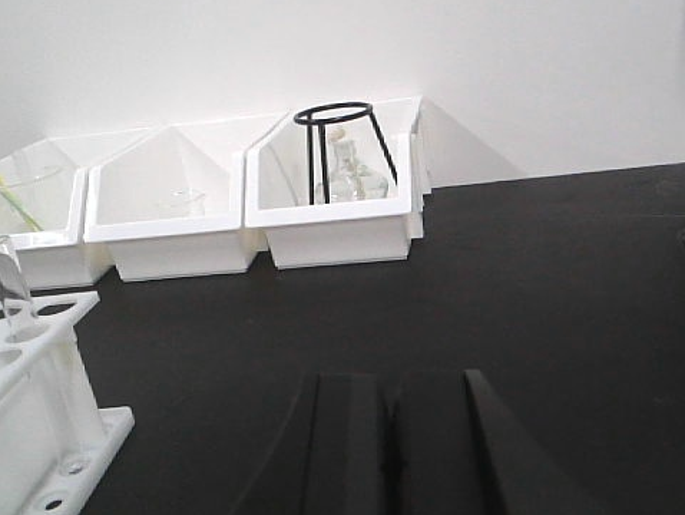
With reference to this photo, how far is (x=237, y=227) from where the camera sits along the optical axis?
0.656 meters

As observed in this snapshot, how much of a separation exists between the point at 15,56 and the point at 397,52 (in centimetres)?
45.8

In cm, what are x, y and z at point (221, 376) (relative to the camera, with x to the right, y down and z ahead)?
(-8.7, 8.6, 52.6)

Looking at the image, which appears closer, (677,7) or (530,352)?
(530,352)

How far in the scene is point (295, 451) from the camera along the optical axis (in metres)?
0.094

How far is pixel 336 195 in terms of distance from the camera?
709 millimetres

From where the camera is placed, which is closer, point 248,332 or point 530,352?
point 530,352

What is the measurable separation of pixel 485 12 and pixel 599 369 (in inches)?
18.31

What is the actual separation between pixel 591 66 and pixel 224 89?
0.424m

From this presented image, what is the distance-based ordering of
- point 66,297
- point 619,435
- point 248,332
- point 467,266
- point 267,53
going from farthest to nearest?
point 267,53 → point 467,266 → point 248,332 → point 66,297 → point 619,435

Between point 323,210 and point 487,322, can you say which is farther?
point 323,210

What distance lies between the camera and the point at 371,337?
0.541 m

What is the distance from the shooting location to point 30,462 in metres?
0.395

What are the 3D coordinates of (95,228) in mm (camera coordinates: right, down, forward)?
(-232, -27, 688)

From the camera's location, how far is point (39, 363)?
39.9 centimetres

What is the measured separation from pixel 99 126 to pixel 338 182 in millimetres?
356

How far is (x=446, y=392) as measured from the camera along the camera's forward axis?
0.105 m

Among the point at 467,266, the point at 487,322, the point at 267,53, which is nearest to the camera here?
the point at 487,322

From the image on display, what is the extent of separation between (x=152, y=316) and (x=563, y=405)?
1.220ft

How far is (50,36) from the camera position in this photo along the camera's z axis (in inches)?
33.72

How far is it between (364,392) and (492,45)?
74.2 cm

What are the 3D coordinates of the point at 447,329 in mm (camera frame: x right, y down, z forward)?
(80, 54, 533)

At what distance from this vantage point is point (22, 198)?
0.800 m
